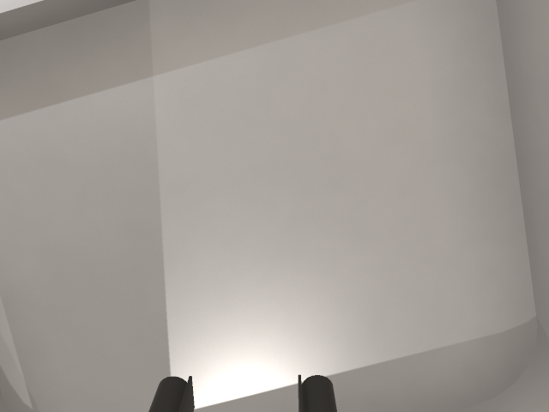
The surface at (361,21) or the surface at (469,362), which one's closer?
The surface at (361,21) is nearer.
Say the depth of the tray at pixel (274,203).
It's roughly 227 mm from the lens.
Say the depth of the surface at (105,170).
220 mm from the camera.
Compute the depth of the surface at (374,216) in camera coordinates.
The surface at (374,216) sits about 230 mm away.
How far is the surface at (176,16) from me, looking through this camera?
Estimated at 202 mm.
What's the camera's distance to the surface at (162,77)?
209 mm, roughly.
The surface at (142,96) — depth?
That's 211 mm.
